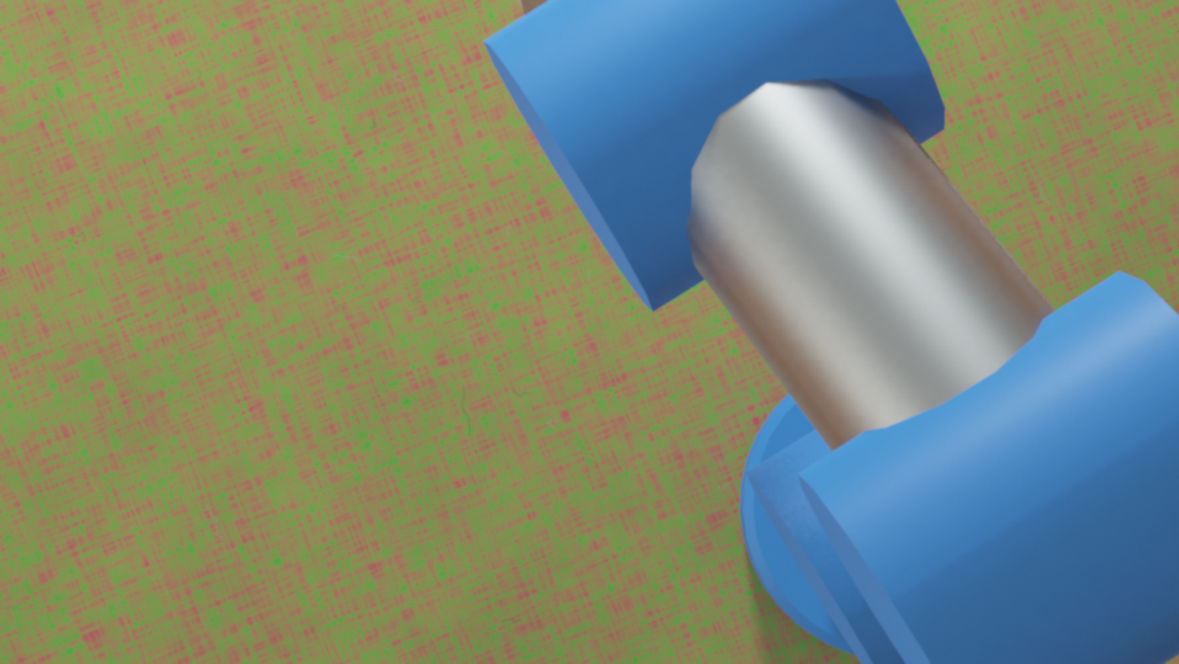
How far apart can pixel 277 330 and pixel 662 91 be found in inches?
16.95

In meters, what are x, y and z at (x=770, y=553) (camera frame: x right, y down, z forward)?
(0.076, 0.093, 1.202)

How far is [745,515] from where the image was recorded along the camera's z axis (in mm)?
1206

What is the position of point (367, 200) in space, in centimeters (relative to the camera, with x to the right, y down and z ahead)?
(-9.6, -5.7, 124.4)

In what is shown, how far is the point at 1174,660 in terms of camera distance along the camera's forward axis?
1.234 m

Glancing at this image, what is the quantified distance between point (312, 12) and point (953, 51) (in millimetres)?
280

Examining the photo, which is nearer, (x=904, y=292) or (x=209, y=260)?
(x=904, y=292)

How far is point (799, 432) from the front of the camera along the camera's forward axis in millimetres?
1204

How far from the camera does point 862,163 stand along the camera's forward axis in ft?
2.728

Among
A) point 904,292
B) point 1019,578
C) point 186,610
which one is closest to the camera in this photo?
point 1019,578

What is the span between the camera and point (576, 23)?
0.861 m

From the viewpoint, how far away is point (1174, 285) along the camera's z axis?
48.91 inches

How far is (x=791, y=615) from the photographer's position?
1.204 meters

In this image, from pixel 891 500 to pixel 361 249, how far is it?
0.513m

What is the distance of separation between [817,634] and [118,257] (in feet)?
1.122

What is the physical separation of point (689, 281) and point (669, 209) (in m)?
0.038

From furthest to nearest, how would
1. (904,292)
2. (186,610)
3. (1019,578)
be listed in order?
(186,610) > (904,292) > (1019,578)

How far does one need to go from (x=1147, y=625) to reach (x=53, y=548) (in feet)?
1.980

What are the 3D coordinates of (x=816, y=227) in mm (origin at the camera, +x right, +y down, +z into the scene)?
(65, -30, 823)

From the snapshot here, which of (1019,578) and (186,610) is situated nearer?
(1019,578)

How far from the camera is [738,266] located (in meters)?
0.841

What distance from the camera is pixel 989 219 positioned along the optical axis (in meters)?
1.244

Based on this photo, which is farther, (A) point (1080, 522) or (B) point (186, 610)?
(B) point (186, 610)
